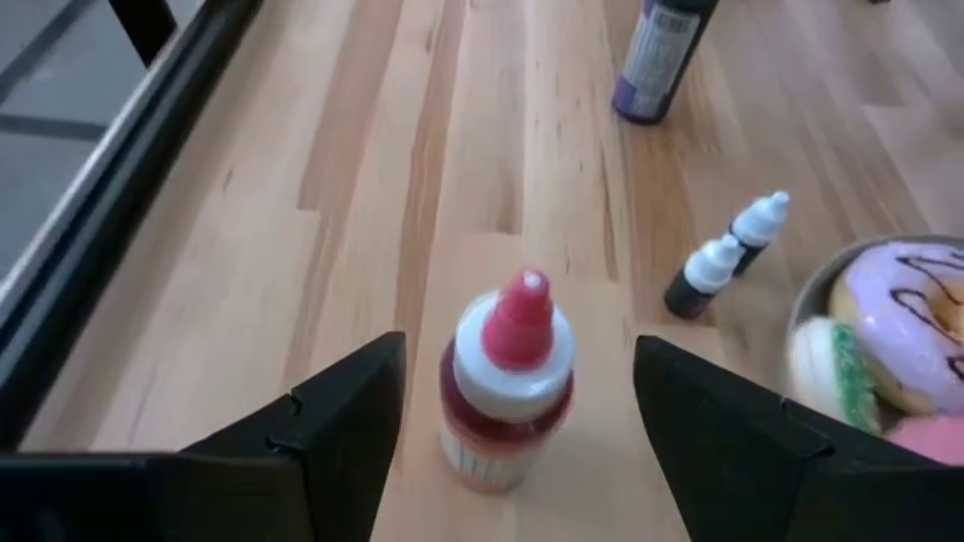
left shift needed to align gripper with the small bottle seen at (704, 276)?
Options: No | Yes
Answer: No
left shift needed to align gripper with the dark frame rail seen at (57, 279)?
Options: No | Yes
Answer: Yes
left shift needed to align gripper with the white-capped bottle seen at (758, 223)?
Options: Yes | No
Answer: No
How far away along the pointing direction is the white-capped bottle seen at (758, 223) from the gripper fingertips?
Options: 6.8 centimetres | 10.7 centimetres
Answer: 10.7 centimetres
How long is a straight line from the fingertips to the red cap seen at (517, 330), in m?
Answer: 0.017 metres
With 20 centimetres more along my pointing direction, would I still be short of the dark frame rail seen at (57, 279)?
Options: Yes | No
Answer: No
